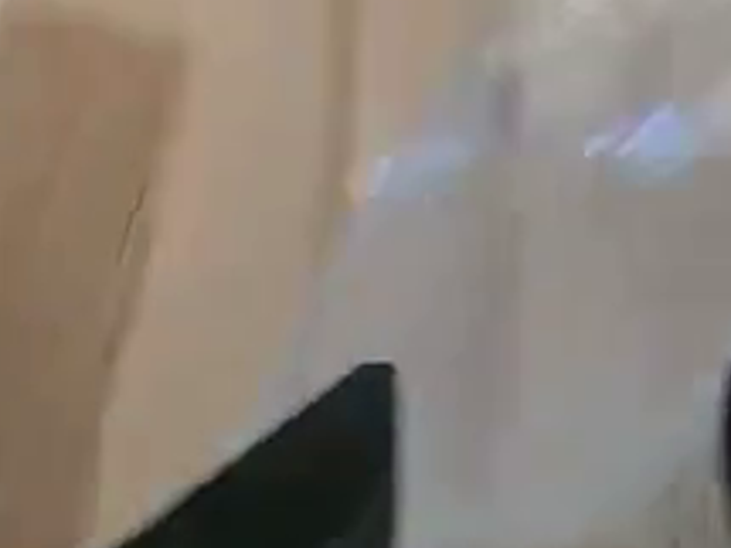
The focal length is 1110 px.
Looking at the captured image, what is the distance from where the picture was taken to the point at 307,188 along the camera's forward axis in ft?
0.883

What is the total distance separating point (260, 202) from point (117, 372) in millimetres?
52

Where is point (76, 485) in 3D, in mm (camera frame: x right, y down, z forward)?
(-58, 43, 233)

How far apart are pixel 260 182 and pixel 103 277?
4.3 centimetres

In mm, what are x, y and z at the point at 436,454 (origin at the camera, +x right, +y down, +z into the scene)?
(17, 41, 251)

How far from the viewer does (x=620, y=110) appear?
29.9 cm

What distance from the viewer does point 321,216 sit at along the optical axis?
0.877 ft

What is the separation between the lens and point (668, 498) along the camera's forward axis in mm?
259

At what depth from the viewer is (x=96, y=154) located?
261 millimetres

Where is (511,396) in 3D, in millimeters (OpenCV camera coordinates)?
(35, 29, 260)

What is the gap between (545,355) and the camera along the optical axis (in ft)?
0.874

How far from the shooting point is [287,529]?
0.070 meters

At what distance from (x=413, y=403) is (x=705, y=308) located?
85 millimetres

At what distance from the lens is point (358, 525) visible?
83 mm

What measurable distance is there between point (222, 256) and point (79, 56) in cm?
6.1

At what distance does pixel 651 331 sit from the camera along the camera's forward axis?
27.6 cm

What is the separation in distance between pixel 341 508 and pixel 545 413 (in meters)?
0.190
